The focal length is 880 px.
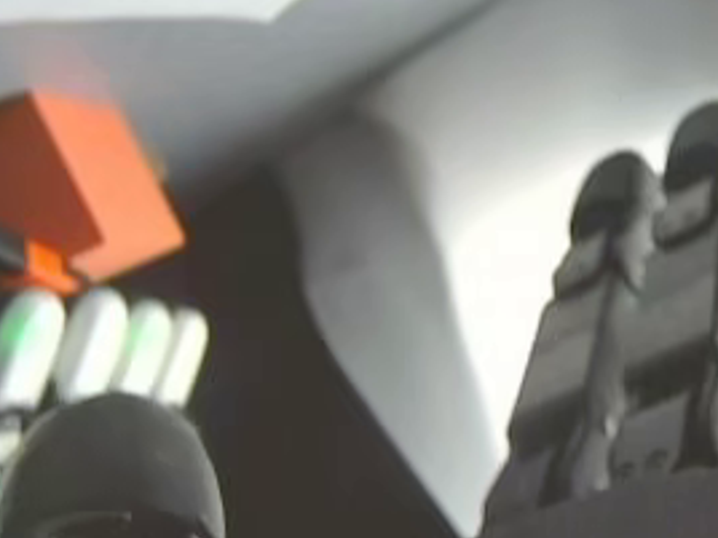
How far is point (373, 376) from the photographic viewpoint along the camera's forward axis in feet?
1.914

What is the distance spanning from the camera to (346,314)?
0.589 meters

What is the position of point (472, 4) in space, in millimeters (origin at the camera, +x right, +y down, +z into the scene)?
(56, -131, 447)

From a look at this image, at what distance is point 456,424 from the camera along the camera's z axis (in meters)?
0.549

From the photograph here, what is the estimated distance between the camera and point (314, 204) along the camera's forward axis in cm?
59.6

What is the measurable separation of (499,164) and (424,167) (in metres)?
0.049

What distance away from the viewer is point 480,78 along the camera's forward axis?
0.477 metres

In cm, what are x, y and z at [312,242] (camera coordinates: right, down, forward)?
(-2.8, -1.7, 60.5)

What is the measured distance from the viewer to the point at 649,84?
418 millimetres

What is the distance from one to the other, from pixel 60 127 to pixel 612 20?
0.798 feet

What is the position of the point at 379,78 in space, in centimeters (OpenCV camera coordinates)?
(1.3, -10.6, 51.6)

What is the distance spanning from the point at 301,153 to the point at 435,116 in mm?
128

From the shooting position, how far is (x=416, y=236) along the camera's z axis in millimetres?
530

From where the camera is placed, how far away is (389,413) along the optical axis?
0.584m

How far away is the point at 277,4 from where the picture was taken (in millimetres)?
339

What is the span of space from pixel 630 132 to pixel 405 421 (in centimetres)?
24.5
